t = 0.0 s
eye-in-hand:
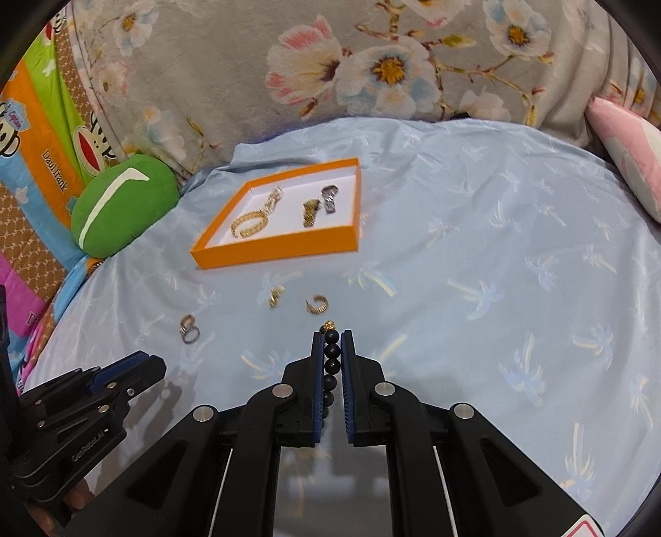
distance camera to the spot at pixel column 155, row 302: 279 millimeters
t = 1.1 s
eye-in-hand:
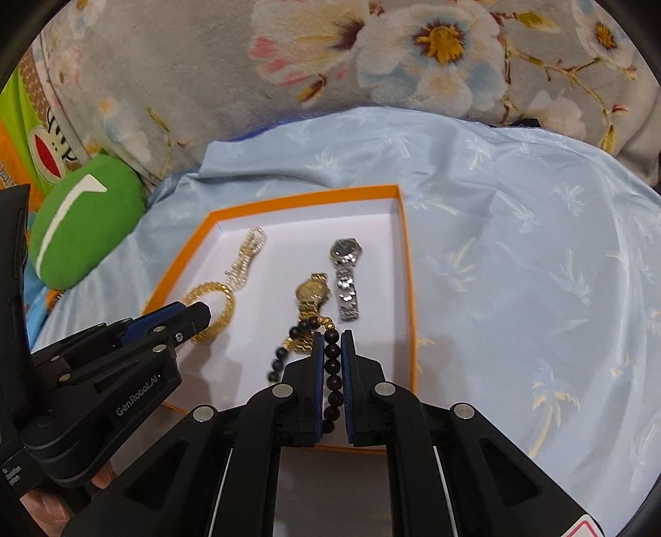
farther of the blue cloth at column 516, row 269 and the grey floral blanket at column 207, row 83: the grey floral blanket
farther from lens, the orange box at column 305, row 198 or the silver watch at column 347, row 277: the orange box
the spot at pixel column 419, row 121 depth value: 259 millimeters
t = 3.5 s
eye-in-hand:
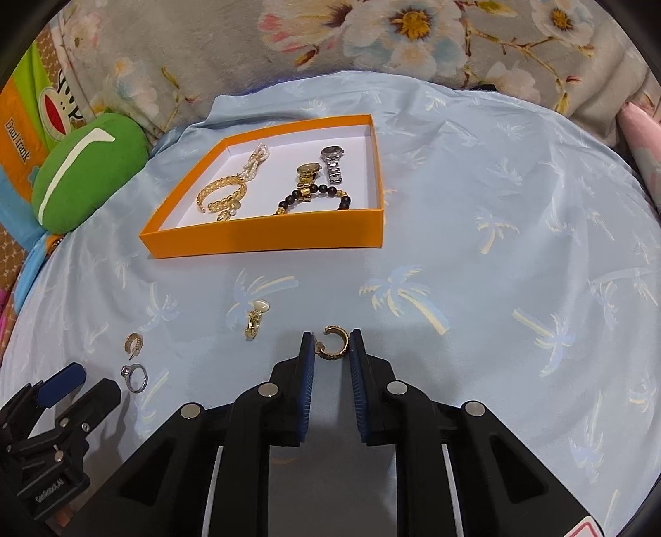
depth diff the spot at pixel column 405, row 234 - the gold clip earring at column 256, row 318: 28 millimeters
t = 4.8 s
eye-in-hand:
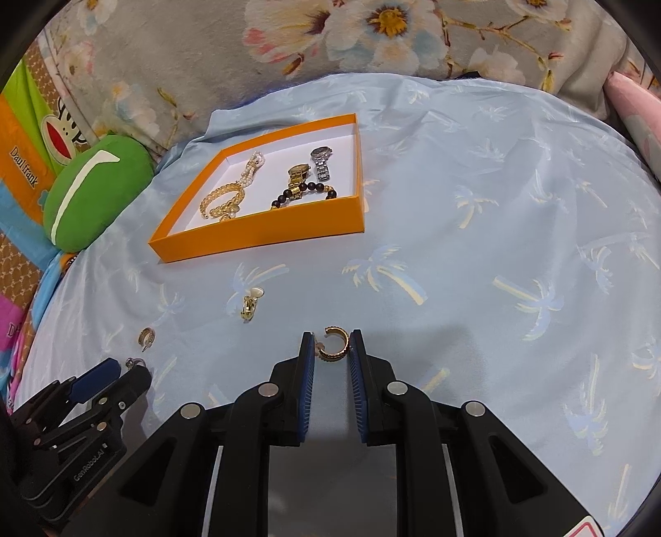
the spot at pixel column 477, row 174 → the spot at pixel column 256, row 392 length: 237 millimeters
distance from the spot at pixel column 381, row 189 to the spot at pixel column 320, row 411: 178 millimeters
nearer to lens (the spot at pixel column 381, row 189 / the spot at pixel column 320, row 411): the spot at pixel column 320, row 411
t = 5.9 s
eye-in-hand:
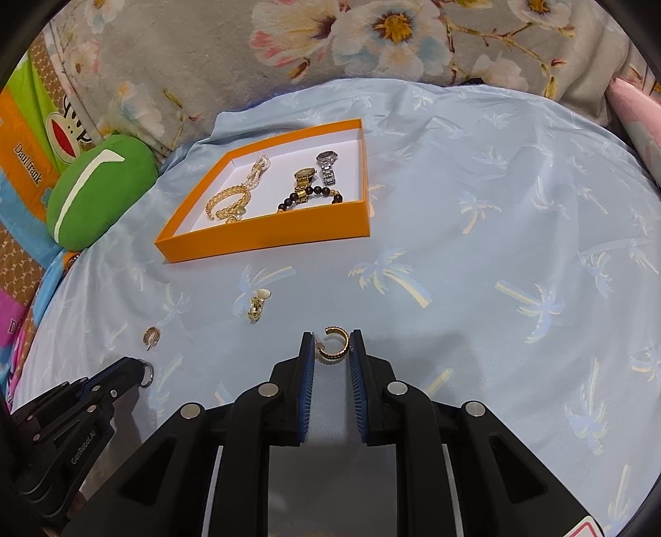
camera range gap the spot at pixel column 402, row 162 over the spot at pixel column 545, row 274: 116 millimeters
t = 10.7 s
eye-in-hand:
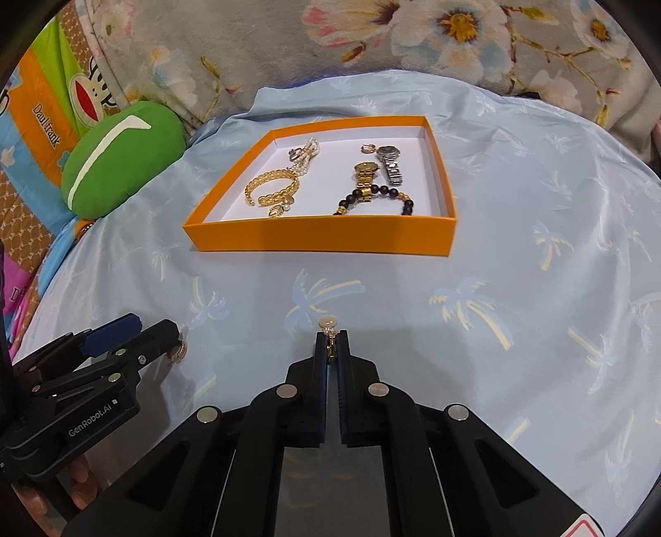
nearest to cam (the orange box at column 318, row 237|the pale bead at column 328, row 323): the pale bead
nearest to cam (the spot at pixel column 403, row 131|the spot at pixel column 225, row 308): the spot at pixel column 225, row 308
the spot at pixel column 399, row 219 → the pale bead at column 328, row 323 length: 71 millimeters
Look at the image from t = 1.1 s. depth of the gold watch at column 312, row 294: 175 millimeters
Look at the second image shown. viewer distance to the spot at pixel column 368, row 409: 73 millimeters
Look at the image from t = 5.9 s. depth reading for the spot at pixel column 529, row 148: 199 millimeters
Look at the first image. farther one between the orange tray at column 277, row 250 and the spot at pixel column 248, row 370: the orange tray at column 277, row 250
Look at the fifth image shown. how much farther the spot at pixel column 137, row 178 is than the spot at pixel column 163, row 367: 290 millimeters
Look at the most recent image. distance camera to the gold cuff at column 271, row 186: 254 millimeters
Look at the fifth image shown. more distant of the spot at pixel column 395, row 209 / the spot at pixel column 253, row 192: the spot at pixel column 253, row 192
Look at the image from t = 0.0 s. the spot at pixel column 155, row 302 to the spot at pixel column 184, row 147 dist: 494 millimeters
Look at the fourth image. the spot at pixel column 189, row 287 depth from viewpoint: 191 millimeters
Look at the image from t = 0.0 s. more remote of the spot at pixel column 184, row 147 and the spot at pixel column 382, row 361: the spot at pixel column 184, row 147
